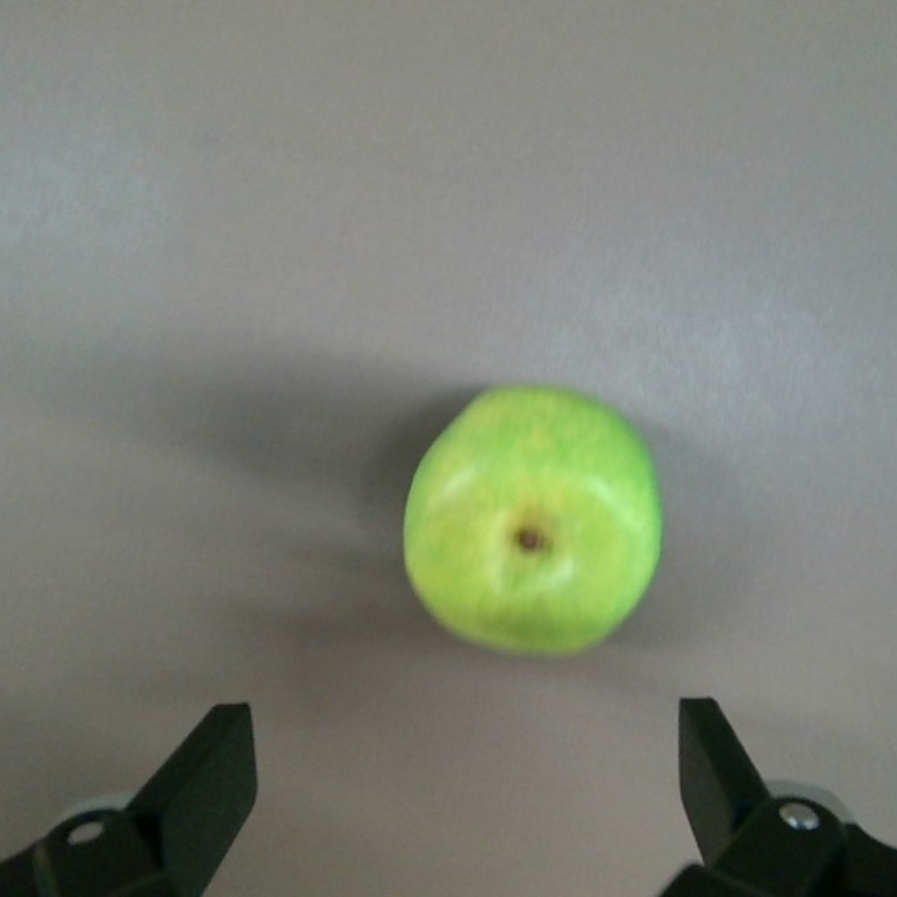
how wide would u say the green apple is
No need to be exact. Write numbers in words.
seventy-three millimetres
